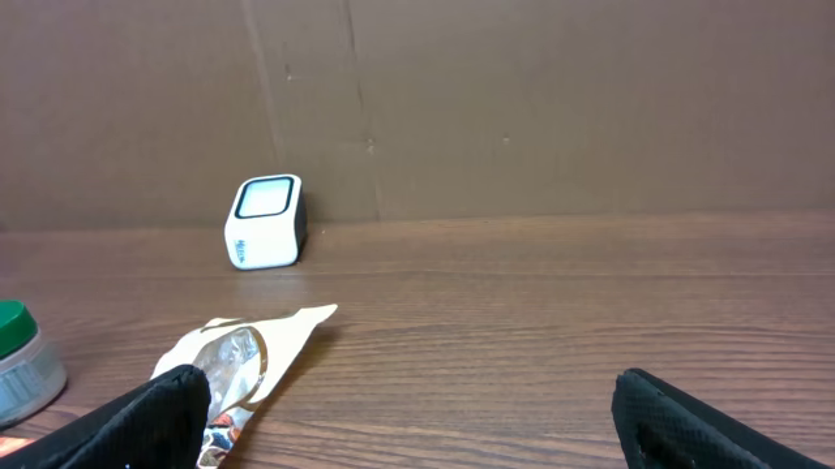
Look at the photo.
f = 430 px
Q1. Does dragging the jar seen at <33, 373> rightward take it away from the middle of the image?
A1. no

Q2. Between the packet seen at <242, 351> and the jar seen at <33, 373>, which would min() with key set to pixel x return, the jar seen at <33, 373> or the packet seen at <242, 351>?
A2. the jar

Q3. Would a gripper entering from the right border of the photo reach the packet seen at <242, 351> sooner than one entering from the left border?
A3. no

